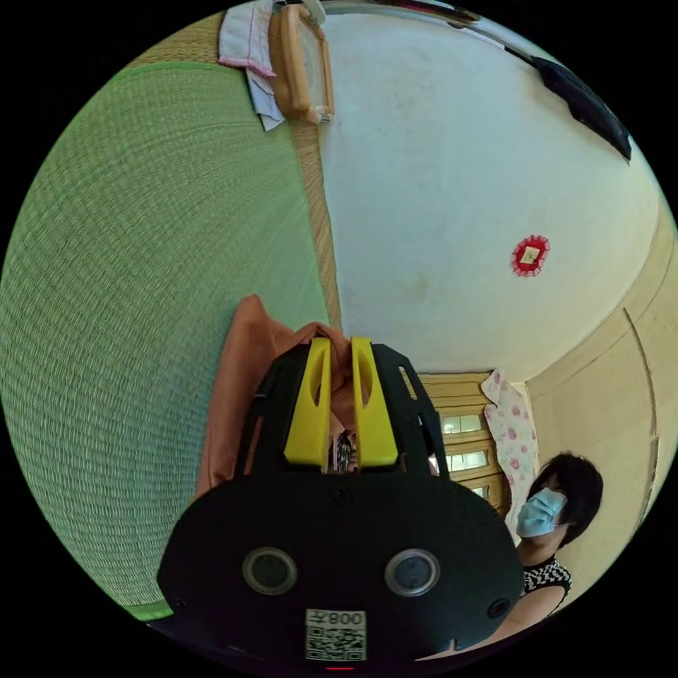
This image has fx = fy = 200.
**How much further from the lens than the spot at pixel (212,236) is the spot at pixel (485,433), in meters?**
roughly 1.67m

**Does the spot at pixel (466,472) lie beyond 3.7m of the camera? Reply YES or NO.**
NO

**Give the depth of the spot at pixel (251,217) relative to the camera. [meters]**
roughly 0.26m

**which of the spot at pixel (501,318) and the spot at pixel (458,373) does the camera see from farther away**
the spot at pixel (458,373)

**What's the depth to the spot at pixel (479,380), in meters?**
roughly 2.19m

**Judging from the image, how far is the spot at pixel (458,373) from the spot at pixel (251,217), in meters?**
roughly 2.70m

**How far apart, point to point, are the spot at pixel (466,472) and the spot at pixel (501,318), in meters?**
roughly 1.68m

